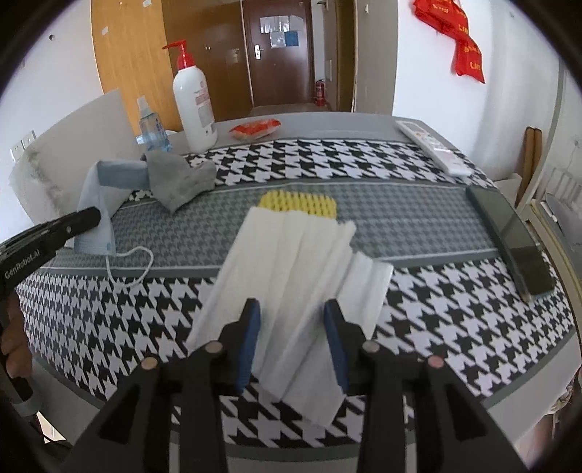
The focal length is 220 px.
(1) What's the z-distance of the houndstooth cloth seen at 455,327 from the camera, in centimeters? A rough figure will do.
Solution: ~12 centimeters
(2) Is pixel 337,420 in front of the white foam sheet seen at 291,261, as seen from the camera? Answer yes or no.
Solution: Yes
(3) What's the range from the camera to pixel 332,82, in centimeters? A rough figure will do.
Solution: ~232 centimeters
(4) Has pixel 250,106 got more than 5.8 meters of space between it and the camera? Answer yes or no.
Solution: No
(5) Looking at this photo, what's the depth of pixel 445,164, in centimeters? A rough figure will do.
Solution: ~23 centimeters
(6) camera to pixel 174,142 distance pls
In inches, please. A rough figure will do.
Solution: ~15 inches
